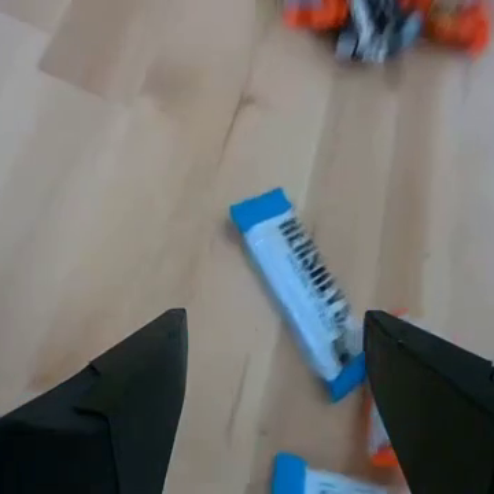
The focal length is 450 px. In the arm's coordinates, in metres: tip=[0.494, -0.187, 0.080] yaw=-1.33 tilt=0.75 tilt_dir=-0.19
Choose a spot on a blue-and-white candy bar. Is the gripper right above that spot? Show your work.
Blue-and-white candy bar: pixel (298, 291)
Spot straight below the gripper: (194, 355)
Gap right in the picture ~ 0.040 m
Gap up in the picture ~ 0.026 m
Picture right, in the arm's axes = (cos(yaw), sin(yaw)) = (cos(-1.33), sin(-1.33)) = (0.238, -0.971)
Picture up, in the arm's axes = (-sin(yaw), cos(yaw)) = (0.971, 0.238)
Move = gap right * picture right + gap up * picture up = 0.040 * (0.238, -0.971) + 0.026 * (0.971, 0.238) = (0.035, -0.033) m
Target = tip + move = (0.494, -0.187) + (0.035, -0.033) = (0.529, -0.220) m
Length of the move = sqrt(0.035**2 + (-0.033)**2) = 0.048 m
Lined up (within 0.02 m)? 0.048 >= 0.02, so no
